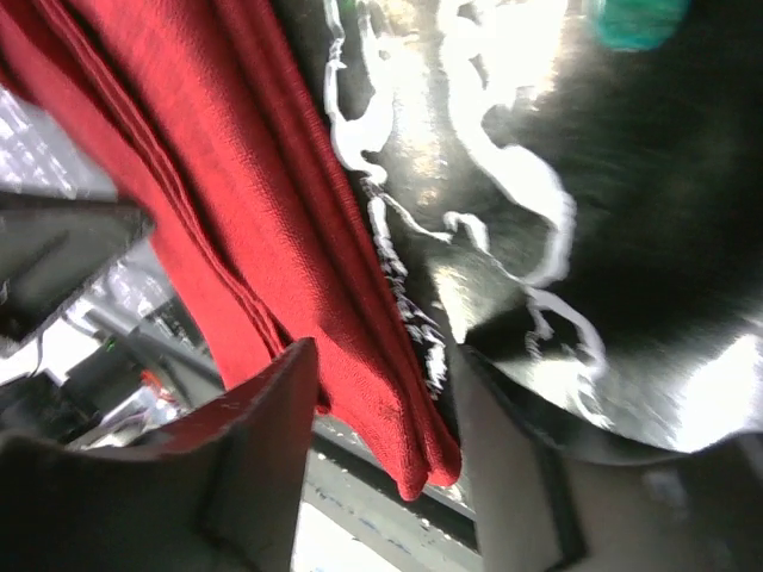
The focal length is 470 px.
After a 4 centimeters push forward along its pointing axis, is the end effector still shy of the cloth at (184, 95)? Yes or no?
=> Yes.
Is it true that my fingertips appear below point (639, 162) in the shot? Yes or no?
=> Yes.
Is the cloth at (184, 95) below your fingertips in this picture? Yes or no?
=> No.
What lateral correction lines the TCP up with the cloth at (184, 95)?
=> Should be 59 millimeters to the left.
